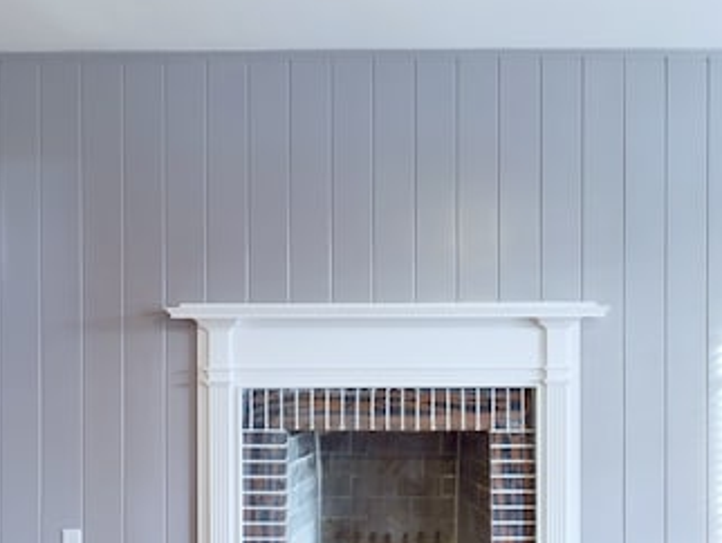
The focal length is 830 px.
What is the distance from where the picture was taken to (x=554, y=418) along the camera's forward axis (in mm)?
3387

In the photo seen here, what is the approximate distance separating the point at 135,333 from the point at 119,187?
62cm

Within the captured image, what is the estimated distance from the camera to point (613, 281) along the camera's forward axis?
3470 mm

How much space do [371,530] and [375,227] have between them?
1.42 m

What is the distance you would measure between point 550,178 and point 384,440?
1.40 meters

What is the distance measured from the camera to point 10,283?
3.54 m

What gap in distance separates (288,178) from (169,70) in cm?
68

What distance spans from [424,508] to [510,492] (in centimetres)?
55

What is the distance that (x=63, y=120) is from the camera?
3583 mm

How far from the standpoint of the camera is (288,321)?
3446 millimetres

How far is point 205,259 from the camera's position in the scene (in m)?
3.52

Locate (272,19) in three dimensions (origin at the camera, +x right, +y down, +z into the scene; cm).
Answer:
(-33, -94, 321)

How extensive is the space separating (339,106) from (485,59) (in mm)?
642

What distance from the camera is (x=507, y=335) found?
135 inches

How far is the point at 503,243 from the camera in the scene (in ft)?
11.4

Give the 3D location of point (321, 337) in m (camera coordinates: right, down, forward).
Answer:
(-0.16, 0.28, 3.44)

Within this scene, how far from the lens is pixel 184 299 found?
138 inches

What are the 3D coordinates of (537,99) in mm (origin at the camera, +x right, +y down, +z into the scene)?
(740, -714, 3516)
